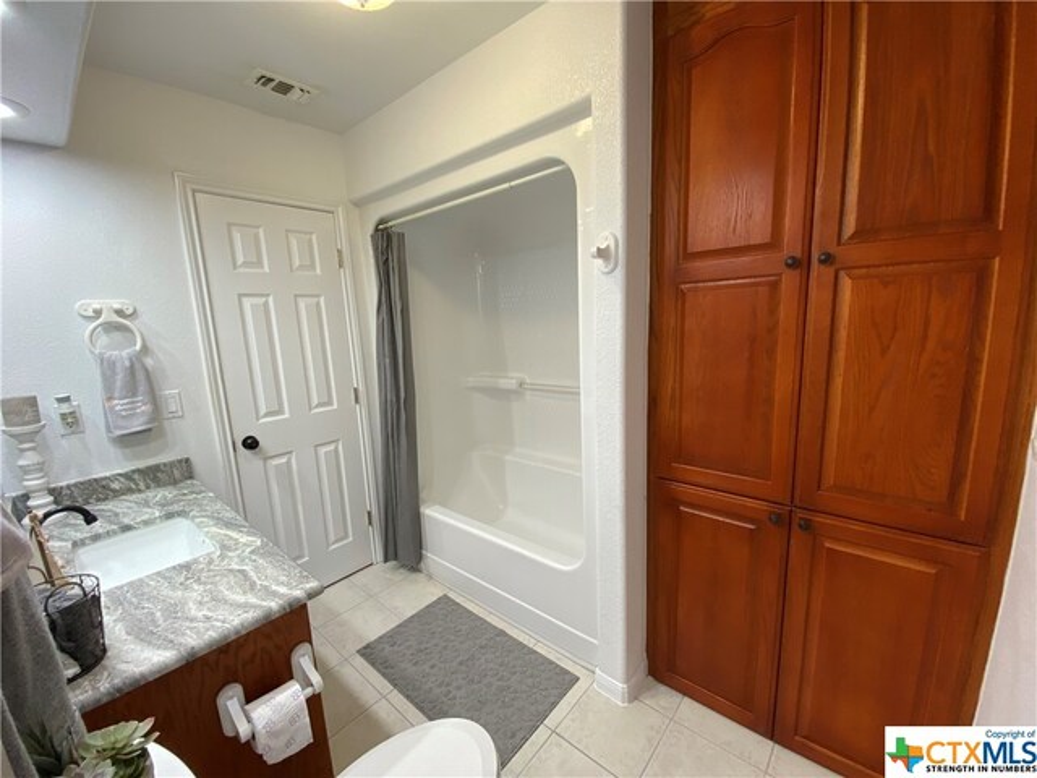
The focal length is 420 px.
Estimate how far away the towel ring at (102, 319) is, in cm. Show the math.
Edge pixels: (75, 310), (136, 310)
Real size ≈ 24.1 cm
Size in the image = 136 − 75 = 61 px
Distance = focal length × real size / size in the image = 420 × 24.1 / 61 = 165.9 cm
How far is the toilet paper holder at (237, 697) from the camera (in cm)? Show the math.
Edge pixels: (220, 723), (316, 667)
Real size ≈ 25.8 cm
Size in the image = √((316 − 220)² + (723 − 667)²) = 111 px
Distance = focal length × real size / size in the image = 420 × 25.8 / 111 = 97.6 cm
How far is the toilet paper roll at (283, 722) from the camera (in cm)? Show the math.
Edge pixels: (251, 743), (309, 712)
Real size ≈ 15.2 cm
Size in the image = √((309 − 251)² + (743 − 712)²) = 66 px
Distance = focal length × real size / size in the image = 420 × 15.2 / 66 = 96.7 cm
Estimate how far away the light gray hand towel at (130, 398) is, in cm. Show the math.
Edge pixels: (122, 350), (133, 434)
Real size ≈ 33.7 cm
Size in the image = √((133 − 122)² + (434 − 350)²) = 85 px
Distance = focal length × real size / size in the image = 420 × 33.7 / 85 = 166.5 cm
